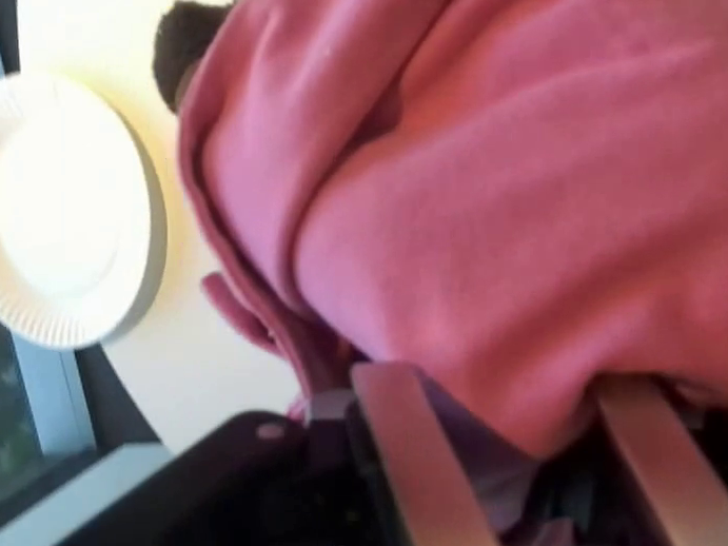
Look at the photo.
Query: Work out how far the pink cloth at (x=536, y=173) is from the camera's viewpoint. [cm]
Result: Approximately 11.5 centimetres.
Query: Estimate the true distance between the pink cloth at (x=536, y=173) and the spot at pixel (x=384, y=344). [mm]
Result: Approximately 35 millimetres.
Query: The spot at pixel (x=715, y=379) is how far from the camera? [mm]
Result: Approximately 113 millimetres.
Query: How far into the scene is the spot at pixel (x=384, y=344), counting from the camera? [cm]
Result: Approximately 12.4 centimetres.
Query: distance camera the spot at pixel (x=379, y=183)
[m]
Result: Approximately 0.122 metres.
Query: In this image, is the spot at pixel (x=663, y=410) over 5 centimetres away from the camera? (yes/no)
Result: Yes.
